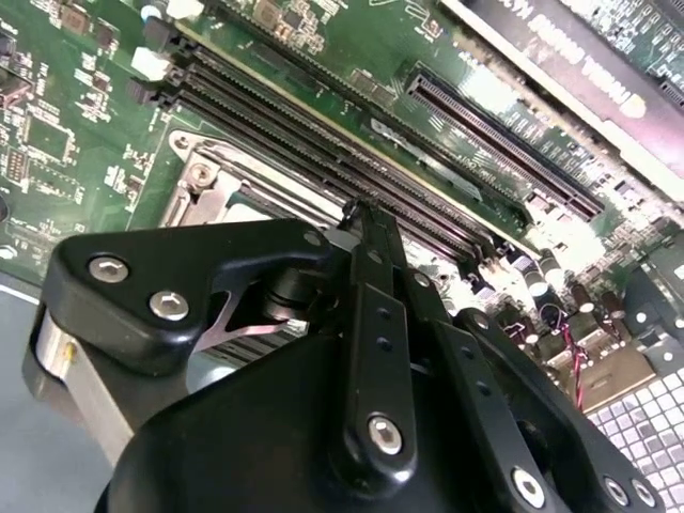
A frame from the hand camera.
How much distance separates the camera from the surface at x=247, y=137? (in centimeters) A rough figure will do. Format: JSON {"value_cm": 15}
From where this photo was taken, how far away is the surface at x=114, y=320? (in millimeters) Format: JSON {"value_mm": 68}
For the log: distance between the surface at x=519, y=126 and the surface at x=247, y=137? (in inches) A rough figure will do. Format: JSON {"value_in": 4}
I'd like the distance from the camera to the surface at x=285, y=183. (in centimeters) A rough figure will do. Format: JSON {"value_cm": 17}
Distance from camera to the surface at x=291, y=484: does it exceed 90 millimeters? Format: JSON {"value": false}
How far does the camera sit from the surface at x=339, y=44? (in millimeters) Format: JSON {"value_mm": 138}
